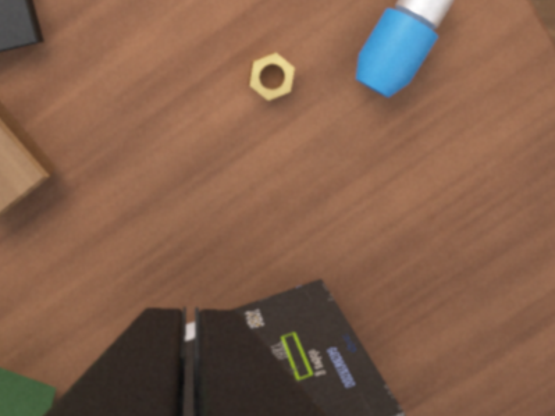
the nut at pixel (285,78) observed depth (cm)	23.7
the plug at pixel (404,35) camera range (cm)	22.8
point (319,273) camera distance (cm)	26.1
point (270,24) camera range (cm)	23.9
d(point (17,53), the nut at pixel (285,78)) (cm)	8.4
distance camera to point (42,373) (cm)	25.6
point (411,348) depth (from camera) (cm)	27.3
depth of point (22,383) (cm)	25.0
